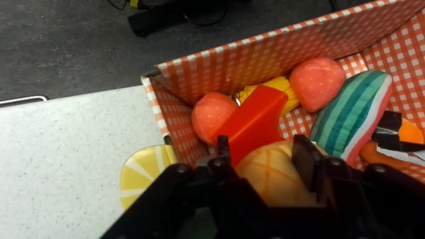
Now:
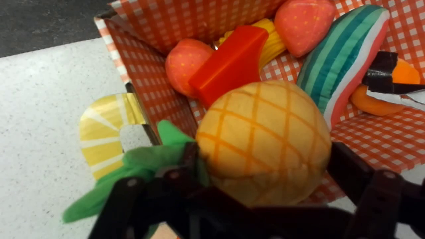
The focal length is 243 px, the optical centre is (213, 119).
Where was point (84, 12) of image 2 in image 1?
[92, 47]
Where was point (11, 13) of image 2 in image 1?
[21, 45]
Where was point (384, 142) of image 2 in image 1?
hidden
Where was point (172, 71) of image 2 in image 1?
[199, 121]
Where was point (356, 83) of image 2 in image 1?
[366, 140]
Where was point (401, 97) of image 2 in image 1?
[409, 155]
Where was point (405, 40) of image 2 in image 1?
[407, 102]
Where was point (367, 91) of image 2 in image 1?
[377, 147]
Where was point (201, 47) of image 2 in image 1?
[226, 101]
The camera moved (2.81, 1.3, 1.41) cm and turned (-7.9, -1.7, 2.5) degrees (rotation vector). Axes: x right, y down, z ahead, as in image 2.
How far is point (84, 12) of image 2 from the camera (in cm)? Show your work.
Match in image 1: (92, 47)
Lens distortion: small
Corrected for the turn = (92, 47) rotated by (7.9, 1.7, -2.5) degrees = (91, 16)
Parallax in x = 91 - 84 = 7 px, too small to triangulate
Estimated depth ≈ 106.0 cm
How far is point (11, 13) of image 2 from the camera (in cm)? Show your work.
Match in image 1: (21, 45)
Lens distortion: small
Corrected for the turn = (21, 45) rotated by (7.9, 1.7, -2.5) degrees = (19, 18)
Parallax in x = 19 - 11 = 8 px, too small to triangulate
Estimated depth ≈ 104.3 cm
